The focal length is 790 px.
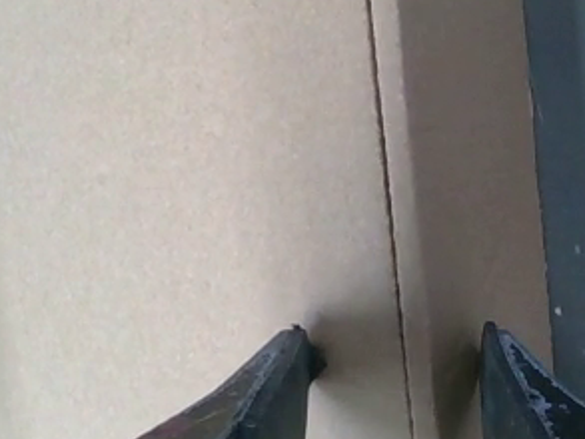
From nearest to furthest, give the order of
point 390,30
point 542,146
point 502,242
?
point 390,30 → point 502,242 → point 542,146

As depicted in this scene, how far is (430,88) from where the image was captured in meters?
0.135

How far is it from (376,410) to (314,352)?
1.6 centimetres

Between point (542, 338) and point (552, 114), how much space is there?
2.04 inches

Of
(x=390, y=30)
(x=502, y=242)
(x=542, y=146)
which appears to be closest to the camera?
(x=390, y=30)

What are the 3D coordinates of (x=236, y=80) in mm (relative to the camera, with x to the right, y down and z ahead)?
(-10, -26, 150)

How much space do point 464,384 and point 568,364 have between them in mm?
52

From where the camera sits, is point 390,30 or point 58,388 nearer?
point 390,30

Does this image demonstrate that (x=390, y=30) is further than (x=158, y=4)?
No

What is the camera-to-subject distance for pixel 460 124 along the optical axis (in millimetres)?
142

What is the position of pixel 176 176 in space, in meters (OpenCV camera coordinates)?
(-0.023, -0.008, 0.163)

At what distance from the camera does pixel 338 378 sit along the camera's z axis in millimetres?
145

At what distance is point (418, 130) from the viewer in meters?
0.132

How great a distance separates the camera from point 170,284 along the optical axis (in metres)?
0.168

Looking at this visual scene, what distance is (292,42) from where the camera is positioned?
141 millimetres

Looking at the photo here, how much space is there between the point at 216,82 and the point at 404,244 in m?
0.049

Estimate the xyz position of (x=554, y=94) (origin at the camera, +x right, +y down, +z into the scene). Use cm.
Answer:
(6.0, -2.9, 17.4)

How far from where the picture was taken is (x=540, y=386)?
109 millimetres

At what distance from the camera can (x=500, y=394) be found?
11.7 cm

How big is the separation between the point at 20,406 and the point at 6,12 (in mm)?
95

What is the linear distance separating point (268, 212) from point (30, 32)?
75 mm

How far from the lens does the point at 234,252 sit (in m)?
0.156

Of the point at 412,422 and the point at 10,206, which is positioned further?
the point at 10,206
